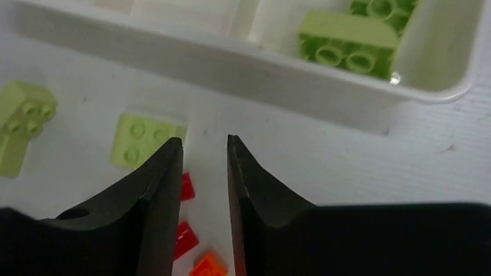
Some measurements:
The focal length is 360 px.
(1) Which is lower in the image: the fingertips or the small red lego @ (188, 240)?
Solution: the small red lego @ (188, 240)
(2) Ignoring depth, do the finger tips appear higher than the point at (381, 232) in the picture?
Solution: yes
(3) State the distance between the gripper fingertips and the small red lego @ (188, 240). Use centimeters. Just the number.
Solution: 9.2
